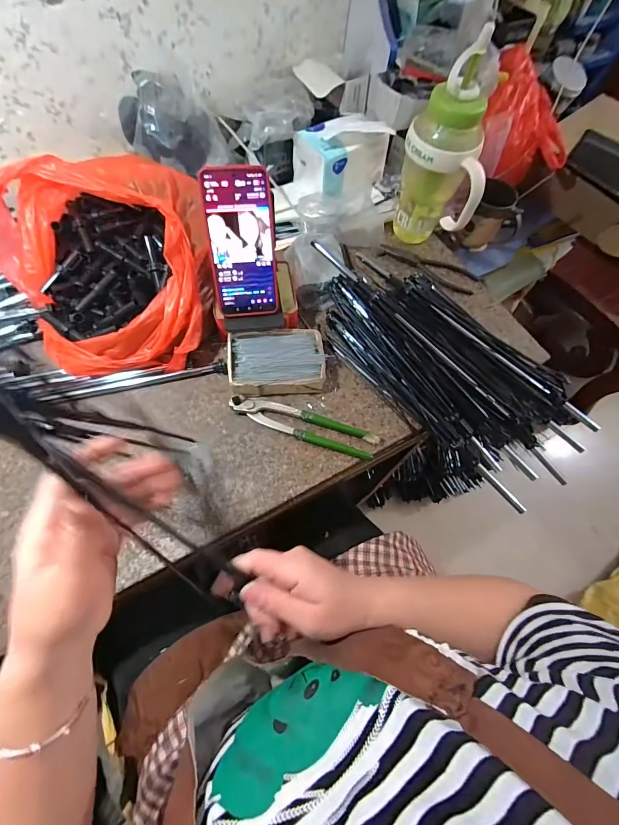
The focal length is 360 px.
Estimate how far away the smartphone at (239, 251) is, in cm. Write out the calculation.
Opposite edges: (233, 165), (255, 316)
Real size parallel to the image plane ~ 18.7 cm
Size in pixels = sqrt((255 - 233)**2 + (316 - 165)**2) = 153 px
Depth = focal length * real size / size in pixels = 360 * 18.7 / 153 = 44.0 cm
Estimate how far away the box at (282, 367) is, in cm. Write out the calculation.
Opposite edges: (227, 366), (326, 359)
Real size parallel to the image plane ~ 13.9 cm
Size in pixels = sqrt((326 - 227)**2 + (366 - 359)**2) = 99 px
Depth = focal length * real size / size in pixels = 360 * 13.9 / 99 = 50.5 cm
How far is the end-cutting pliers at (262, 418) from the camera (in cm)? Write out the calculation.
Opposite edges: (232, 397), (375, 444)
Real size parallel to the image plane ~ 20.0 cm
Size in pixels = sqrt((375 - 232)**2 + (444 - 397)**2) = 151 px
Depth = focal length * real size / size in pixels = 360 * 20.0 / 151 = 47.7 cm
